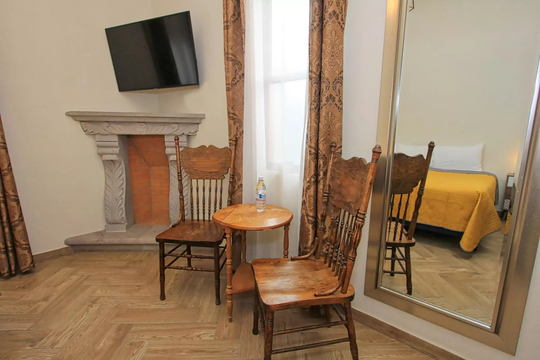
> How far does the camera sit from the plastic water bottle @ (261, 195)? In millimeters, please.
The depth is 1828 millimeters.
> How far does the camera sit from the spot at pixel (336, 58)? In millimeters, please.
The depth is 1558 millimeters.
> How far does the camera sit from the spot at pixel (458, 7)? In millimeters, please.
The depth is 1369 millimeters.
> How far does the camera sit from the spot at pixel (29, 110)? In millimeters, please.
The depth is 2293 millimeters.
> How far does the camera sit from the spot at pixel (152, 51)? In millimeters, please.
The depth is 2495 millimeters.
